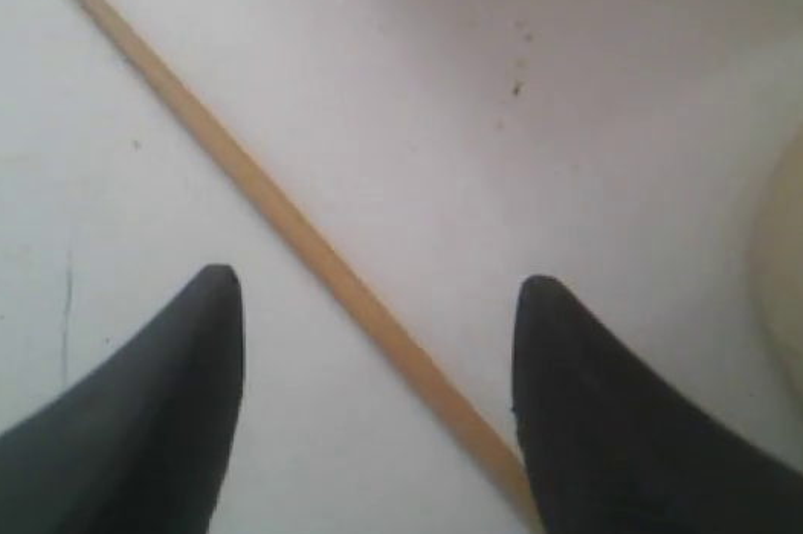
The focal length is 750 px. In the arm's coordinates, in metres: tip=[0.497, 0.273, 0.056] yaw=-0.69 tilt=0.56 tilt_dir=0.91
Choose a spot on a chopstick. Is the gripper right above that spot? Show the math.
Chopstick: at (200, 128)
Going straight down, the gripper lands at: (385, 361)
Error right in the picture ≈ -0.049 m
Error up in the picture ≈ 0.057 m
Picture right, in the arm's axes = (cos(yaw), sin(yaw)) = (cos(-0.69), sin(-0.69)) = (0.771, -0.637)
Picture up, in the arm's axes = (-sin(yaw), cos(yaw)) = (0.637, 0.771)
Move = error right × picture right + error up × picture up = -0.049 × (0.771, -0.637) + 0.057 × (0.637, 0.771) = (-0.001, 0.075) m
Target = tip + move = (0.497, 0.273) + (-0.001, 0.075) = (0.496, 0.348) m
Length of the move = √((-0.001)² + 0.075²) = 0.075 m
Lined up (within 0.02 m)? 0.075 ≥ 0.02, so no
